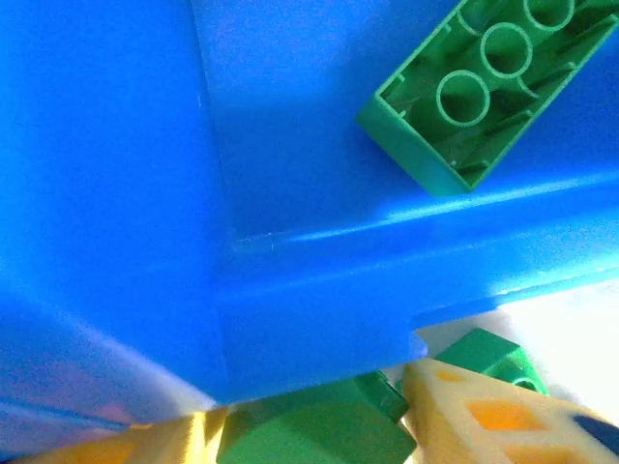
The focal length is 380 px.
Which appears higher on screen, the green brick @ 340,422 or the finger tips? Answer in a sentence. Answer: The finger tips are higher in the frame.
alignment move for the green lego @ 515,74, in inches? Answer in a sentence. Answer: To aim the arm at the green lego @ 515,74, jog it 1.9 in right and 2.4 in up.
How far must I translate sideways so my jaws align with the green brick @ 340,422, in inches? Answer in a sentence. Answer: Seen from the wrist camera, the green brick @ 340,422 is offset from the fingertips by 0.2 in right.
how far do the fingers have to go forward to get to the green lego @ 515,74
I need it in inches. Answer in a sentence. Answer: Only counting the approach direction, the green lego @ 515,74 is forward of the fingertip plane by 1.1 in.
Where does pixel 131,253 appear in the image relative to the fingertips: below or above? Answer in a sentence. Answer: Pixel 131,253 appears above the fingertips in the image.
